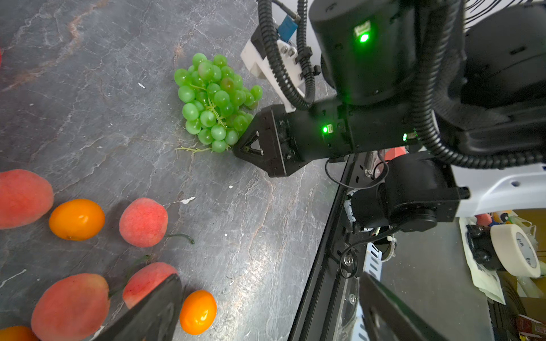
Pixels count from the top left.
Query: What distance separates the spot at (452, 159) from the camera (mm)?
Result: 127 mm.
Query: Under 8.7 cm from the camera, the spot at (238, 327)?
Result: No.
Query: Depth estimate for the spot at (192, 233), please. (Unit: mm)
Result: 215 mm.
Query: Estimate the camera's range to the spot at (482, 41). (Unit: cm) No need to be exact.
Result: 13 cm.
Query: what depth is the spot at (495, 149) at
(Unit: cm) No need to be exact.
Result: 11 cm.
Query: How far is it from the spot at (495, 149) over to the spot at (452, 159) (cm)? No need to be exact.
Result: 2 cm.
